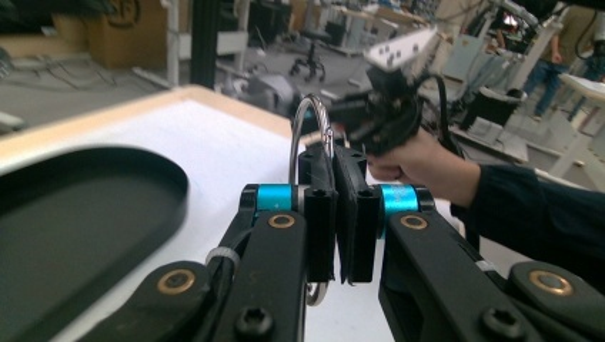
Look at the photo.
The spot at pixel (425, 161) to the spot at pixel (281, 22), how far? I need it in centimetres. 392 centimetres
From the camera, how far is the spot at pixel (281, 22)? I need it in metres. 3.80 metres
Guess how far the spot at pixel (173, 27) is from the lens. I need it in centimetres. 193 centimetres
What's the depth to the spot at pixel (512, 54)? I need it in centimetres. 258 centimetres
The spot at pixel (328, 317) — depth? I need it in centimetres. 27 centimetres
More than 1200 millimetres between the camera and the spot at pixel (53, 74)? yes
